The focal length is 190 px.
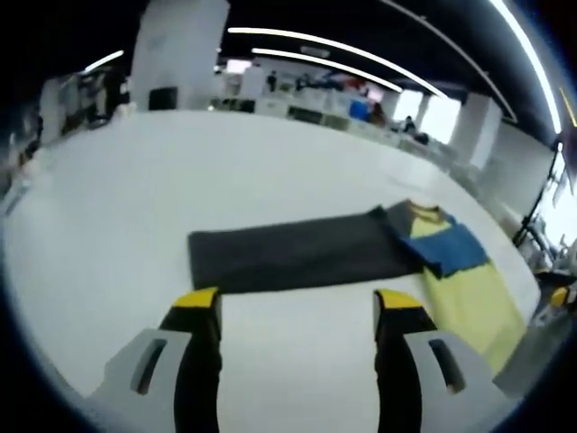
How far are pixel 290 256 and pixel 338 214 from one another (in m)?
0.133

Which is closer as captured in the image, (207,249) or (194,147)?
(207,249)

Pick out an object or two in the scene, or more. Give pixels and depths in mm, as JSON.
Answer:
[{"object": "white table", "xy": [180, 171], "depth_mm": 326}, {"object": "grey sleeve", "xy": [297, 257], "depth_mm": 224}]

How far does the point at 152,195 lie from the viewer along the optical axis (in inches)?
9.98

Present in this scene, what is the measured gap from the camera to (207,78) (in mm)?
1823

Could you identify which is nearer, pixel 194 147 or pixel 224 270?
pixel 224 270

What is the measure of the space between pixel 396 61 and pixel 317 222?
5.868m

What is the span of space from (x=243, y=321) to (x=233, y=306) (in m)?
0.018

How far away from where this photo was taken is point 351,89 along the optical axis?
5.603m

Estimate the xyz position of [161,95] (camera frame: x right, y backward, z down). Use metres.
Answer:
(-1.590, -1.535, -1.367)

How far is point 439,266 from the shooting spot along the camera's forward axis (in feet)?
0.691

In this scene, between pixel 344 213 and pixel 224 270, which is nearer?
pixel 224 270

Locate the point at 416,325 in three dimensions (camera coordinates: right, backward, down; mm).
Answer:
(56, -64, 53)

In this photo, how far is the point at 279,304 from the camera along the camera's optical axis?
172 mm

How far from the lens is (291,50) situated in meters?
4.651

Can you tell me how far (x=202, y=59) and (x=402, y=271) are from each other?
3139mm

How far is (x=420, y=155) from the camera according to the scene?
2121 mm

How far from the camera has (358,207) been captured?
0.355 meters
